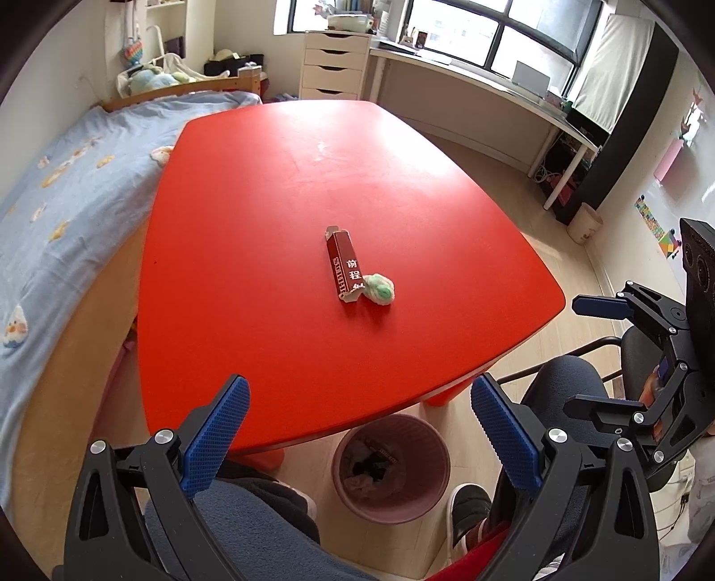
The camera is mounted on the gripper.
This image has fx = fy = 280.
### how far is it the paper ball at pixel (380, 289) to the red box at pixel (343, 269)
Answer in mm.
40 millimeters

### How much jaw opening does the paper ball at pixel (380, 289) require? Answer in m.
0.028 meters

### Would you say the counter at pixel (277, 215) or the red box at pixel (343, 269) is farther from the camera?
the counter

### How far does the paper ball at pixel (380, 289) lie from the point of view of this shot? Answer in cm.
24.7 centimeters

